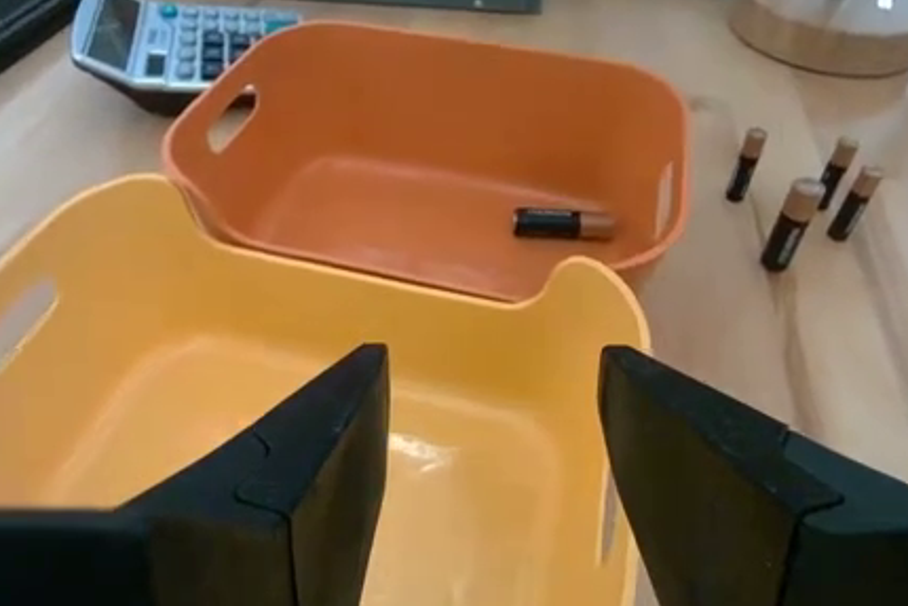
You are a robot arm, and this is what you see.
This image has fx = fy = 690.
(1) Determine the lateral and vertical displacement of the end effector required to align it with the yellow plastic tray at (11, 429) in the end effector's frame. No need to be exact.
Solution: Left by 0.16 metres, down by 0.08 metres.
(2) Tell me whether the jaws would still fall short of the yellow plastic tray at (11, 429) once pushed 0.2 metres along their axis. (yes/no)
Solution: No.
